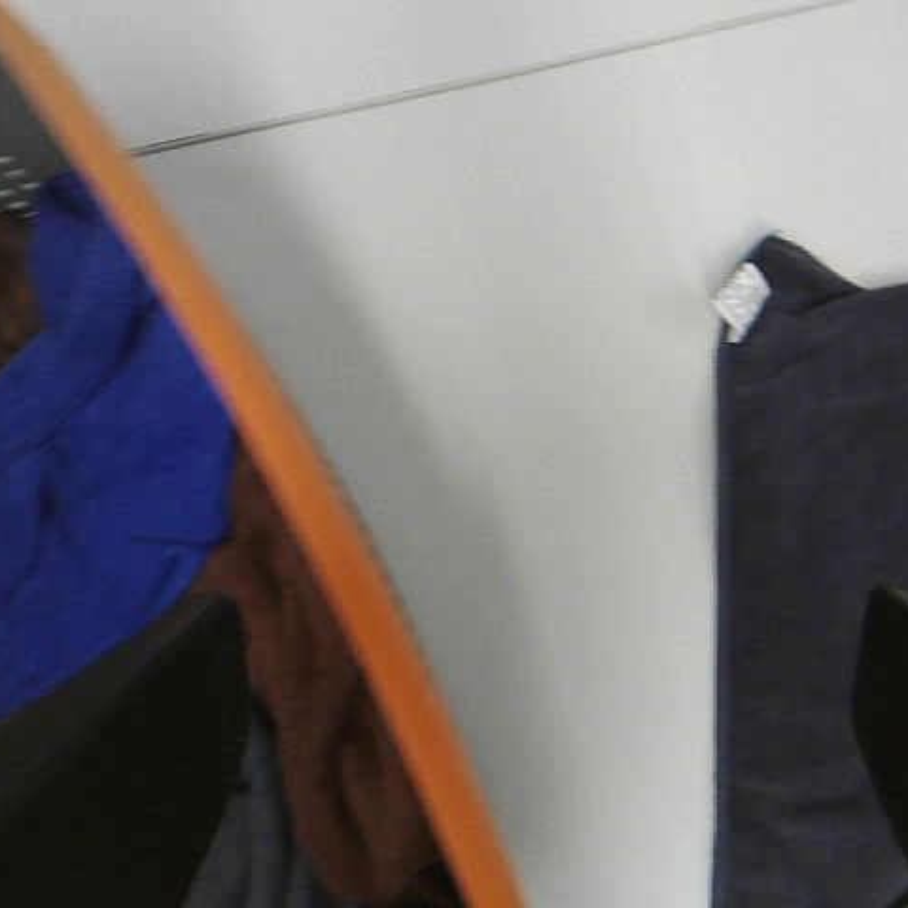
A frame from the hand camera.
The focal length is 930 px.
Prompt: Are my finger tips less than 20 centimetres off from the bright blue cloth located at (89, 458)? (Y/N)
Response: N

